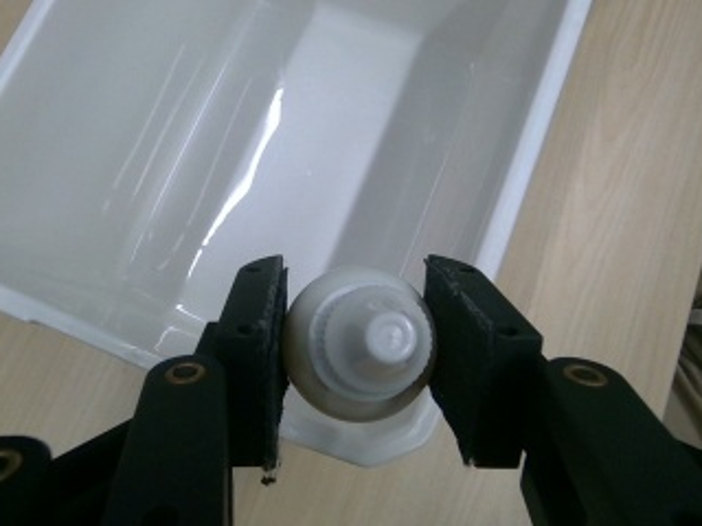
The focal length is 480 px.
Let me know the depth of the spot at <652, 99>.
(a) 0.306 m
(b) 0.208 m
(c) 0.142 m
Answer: (a) 0.306 m
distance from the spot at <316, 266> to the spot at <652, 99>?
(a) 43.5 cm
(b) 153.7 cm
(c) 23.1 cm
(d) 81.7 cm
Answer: (c) 23.1 cm
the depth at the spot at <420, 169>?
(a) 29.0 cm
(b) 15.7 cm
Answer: (a) 29.0 cm
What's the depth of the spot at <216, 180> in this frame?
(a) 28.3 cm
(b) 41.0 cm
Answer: (a) 28.3 cm
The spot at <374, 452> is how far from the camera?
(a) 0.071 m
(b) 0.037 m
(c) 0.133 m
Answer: (c) 0.133 m
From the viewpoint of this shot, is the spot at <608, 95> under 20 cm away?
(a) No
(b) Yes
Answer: (a) No
